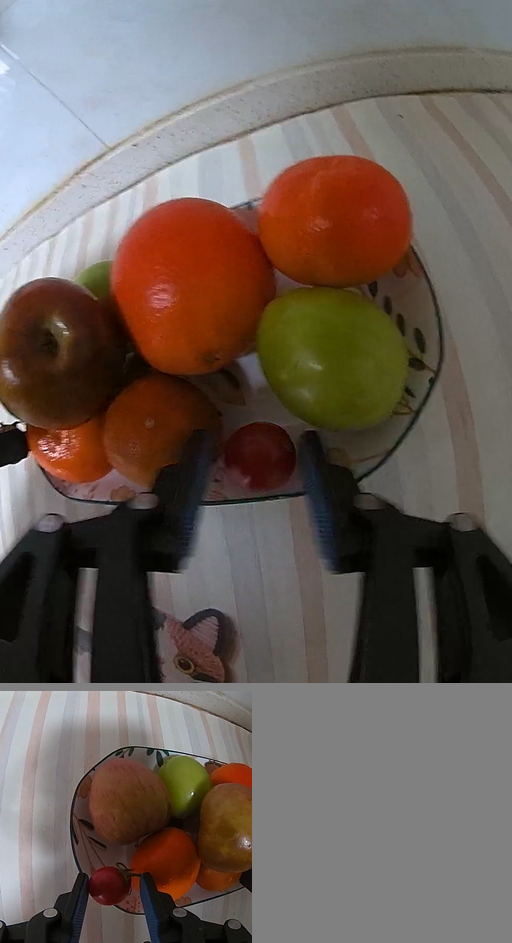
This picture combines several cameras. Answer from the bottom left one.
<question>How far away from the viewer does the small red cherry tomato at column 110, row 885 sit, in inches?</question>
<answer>4.3 inches</answer>
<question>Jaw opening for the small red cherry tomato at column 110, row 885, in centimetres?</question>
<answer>2.5 centimetres</answer>
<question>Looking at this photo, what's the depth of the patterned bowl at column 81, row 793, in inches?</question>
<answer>5.9 inches</answer>
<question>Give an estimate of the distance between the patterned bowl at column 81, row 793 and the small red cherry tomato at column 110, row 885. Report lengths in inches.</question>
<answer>3.1 inches</answer>
